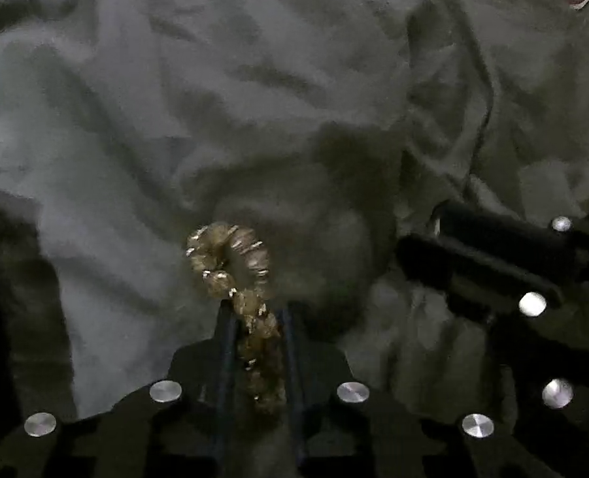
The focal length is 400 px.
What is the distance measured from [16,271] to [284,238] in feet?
0.320

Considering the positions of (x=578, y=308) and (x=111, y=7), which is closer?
(x=578, y=308)

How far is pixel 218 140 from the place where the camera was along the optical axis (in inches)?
5.81

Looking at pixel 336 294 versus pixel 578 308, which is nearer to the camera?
pixel 578 308

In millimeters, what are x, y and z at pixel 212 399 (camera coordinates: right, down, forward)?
(-16, 33, 78)

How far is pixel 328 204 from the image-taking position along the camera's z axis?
5.99 inches

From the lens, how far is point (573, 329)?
81mm

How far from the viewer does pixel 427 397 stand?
0.141m

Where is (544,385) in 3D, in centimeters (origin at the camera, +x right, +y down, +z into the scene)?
(5.8, 3.4, 7.5)

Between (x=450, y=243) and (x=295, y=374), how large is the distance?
6.3cm

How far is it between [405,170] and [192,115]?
104 millimetres

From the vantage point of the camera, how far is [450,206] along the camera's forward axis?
0.453 feet

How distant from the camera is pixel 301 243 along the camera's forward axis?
14.4 cm

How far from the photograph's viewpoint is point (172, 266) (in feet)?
0.433

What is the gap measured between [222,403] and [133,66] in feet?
0.451

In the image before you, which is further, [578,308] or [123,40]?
[123,40]

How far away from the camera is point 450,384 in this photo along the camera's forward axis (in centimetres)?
14.6
